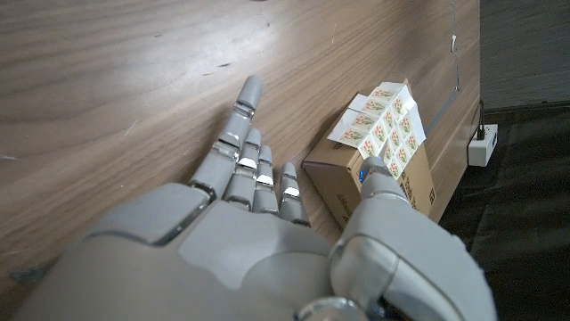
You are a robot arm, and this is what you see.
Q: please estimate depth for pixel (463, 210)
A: 57 cm
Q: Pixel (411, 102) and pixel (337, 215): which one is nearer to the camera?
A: Pixel (411, 102)
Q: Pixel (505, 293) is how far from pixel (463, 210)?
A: 23 cm
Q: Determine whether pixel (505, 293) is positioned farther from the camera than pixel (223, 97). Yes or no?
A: Yes
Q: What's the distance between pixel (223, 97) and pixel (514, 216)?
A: 73 cm
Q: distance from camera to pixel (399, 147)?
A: 23 cm
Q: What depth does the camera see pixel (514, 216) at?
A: 50 cm
